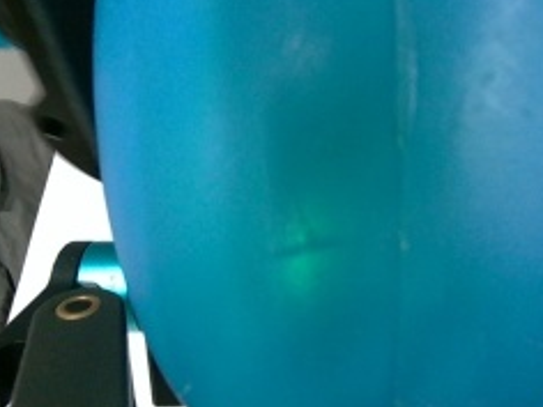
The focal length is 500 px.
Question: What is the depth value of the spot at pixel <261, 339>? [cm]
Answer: 5.7 centimeters

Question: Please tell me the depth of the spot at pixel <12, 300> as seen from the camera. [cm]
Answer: 36.0 centimeters

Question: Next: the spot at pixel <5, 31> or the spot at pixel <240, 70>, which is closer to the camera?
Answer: The spot at pixel <240, 70>

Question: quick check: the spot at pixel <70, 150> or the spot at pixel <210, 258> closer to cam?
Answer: The spot at pixel <210, 258>

